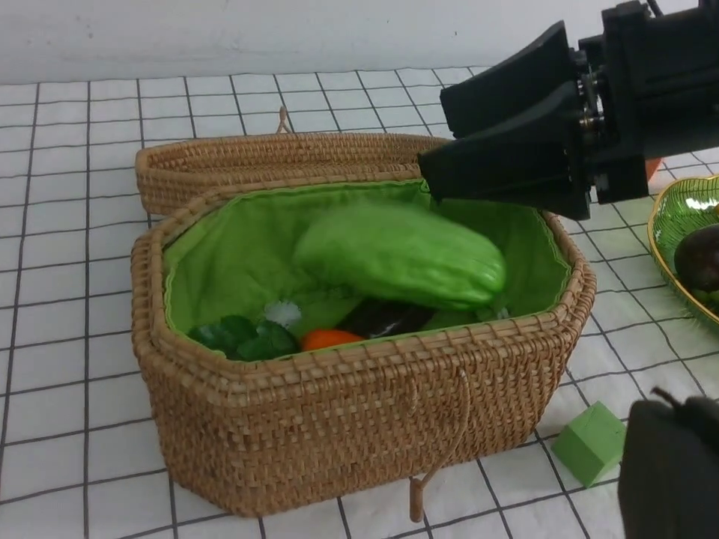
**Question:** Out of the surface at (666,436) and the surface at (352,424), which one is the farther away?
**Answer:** The surface at (352,424).

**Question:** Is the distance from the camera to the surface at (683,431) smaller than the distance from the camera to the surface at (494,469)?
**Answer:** Yes.

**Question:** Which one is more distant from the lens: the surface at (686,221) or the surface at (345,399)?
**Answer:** The surface at (686,221).

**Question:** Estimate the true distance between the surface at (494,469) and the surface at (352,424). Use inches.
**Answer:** 5.1 inches.

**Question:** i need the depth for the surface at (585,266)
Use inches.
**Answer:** 16.5 inches.

